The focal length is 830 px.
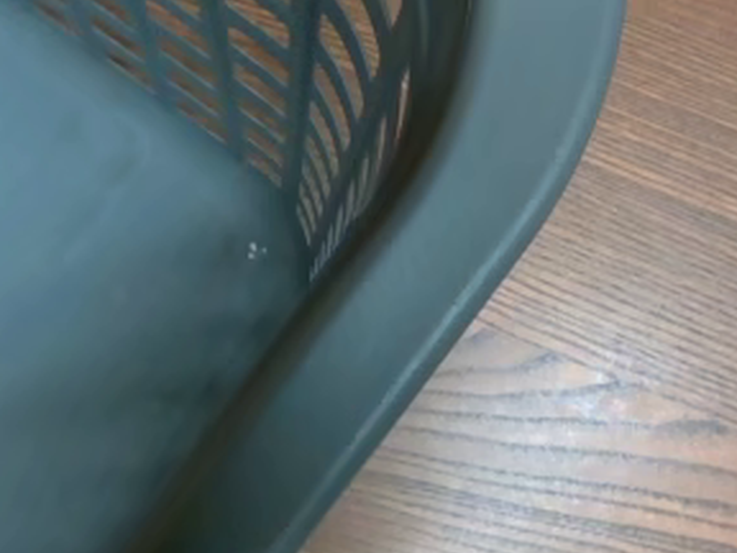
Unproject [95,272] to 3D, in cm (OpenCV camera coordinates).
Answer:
(-11.6, -0.1, 36.1)

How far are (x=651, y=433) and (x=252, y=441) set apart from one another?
0.33 m

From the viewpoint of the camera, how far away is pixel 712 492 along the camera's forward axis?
367mm

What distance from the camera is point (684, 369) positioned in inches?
14.81

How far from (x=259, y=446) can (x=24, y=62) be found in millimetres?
337

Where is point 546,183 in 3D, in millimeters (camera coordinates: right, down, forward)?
(19, -10, 88)

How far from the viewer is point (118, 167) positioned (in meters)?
0.37

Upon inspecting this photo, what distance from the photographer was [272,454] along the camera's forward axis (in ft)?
0.27

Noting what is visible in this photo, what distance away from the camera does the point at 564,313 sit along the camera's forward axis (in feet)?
1.24

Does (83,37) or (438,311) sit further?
(83,37)

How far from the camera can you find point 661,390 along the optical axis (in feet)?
1.23

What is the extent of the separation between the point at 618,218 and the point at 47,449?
0.27 meters

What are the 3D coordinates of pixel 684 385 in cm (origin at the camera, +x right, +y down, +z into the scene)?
(14.6, 5.0, 37.5)

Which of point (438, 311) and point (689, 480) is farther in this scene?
point (689, 480)

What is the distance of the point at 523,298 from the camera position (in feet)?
1.25

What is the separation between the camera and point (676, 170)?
392 millimetres

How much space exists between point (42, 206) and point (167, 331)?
3.00 inches

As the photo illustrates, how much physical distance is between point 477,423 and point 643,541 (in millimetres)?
92

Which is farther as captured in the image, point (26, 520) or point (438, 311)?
point (26, 520)

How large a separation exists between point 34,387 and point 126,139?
113 mm

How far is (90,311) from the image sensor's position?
35.8 cm
